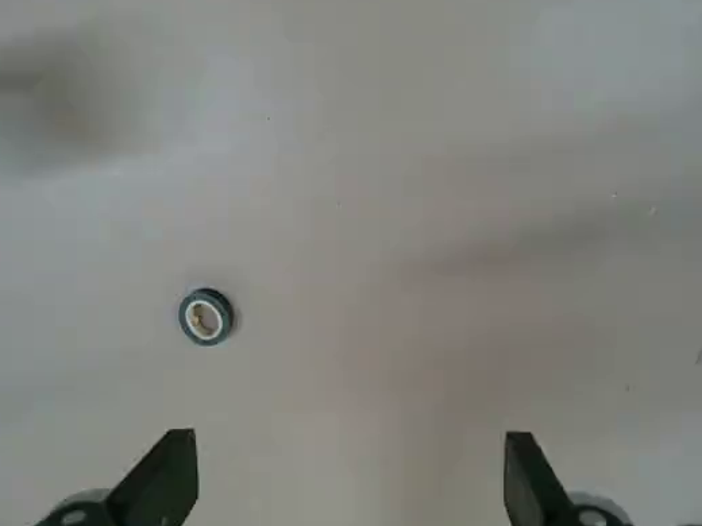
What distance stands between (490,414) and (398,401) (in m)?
0.10

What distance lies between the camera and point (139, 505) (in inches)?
4.36

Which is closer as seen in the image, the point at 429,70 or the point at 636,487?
the point at 429,70

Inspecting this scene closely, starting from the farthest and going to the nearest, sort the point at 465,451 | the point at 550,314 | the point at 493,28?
1. the point at 465,451
2. the point at 550,314
3. the point at 493,28

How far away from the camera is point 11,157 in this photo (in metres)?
0.51

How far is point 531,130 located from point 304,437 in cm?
39.3

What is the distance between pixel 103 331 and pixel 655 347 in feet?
1.89

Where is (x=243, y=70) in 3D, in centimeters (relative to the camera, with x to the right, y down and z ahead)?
(-9.7, -17.5, 48.3)

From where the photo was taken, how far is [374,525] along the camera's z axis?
0.59m

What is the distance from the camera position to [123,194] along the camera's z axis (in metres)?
0.51

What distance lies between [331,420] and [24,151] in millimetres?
397

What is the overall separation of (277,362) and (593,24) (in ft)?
1.46

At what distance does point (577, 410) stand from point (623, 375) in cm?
6.2

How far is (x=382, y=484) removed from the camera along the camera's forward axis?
57.9 cm

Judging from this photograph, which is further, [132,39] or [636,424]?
[636,424]

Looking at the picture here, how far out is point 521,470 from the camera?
0.12m

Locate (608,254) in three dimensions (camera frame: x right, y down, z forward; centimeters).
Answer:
(26.1, -0.9, 51.5)

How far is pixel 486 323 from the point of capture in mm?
534

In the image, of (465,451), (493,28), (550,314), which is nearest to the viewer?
(493,28)

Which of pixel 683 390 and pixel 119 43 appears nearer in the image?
pixel 119 43

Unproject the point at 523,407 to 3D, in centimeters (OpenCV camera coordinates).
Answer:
(18.7, 15.8, 55.6)

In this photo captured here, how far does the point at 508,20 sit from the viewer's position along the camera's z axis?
467 millimetres

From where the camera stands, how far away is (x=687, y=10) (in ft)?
1.51
